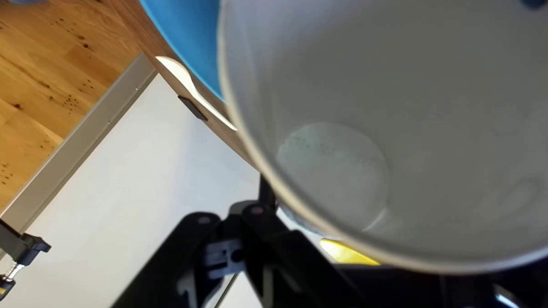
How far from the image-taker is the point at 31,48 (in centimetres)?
188.5

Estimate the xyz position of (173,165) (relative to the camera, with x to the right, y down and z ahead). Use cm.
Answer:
(-52.7, 6.2, 173.8)

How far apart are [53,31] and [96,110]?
1.942ft

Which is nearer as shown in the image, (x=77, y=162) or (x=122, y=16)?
(x=122, y=16)

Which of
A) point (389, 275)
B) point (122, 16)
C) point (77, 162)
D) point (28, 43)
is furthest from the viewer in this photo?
point (28, 43)

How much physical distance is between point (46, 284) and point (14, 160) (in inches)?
25.86

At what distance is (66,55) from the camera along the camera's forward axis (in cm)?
190.0

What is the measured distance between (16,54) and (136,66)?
66.7 centimetres

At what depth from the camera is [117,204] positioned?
1.650 meters

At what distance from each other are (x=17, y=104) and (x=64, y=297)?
41.47 inches

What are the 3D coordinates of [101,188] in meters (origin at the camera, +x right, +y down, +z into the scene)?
(-0.866, 0.170, 1.662)

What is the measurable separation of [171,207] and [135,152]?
13.68 inches

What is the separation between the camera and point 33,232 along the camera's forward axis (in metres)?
1.576

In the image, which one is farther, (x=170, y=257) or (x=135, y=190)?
(x=135, y=190)

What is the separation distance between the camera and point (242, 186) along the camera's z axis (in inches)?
69.68

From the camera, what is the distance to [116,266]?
1.574 m

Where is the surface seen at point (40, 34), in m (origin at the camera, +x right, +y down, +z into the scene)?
(-1.348, -0.692, 1.917)

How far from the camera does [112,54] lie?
6.295ft

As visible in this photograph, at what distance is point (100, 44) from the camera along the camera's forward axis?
1936mm

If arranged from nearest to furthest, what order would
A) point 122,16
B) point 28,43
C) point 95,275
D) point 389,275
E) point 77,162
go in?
point 389,275
point 122,16
point 95,275
point 77,162
point 28,43

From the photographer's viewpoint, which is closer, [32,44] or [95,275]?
[95,275]

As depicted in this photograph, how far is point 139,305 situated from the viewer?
7.6cm

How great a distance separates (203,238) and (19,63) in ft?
7.545
